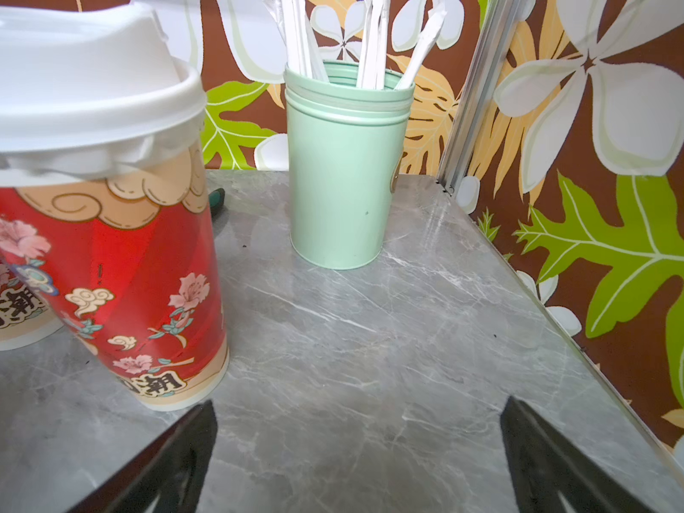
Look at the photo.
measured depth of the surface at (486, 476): 17.3 cm
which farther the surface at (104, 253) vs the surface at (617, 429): The surface at (617, 429)
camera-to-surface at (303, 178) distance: 24.7 cm
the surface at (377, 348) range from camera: 23.1 cm
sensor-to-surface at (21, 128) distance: 7.3 cm
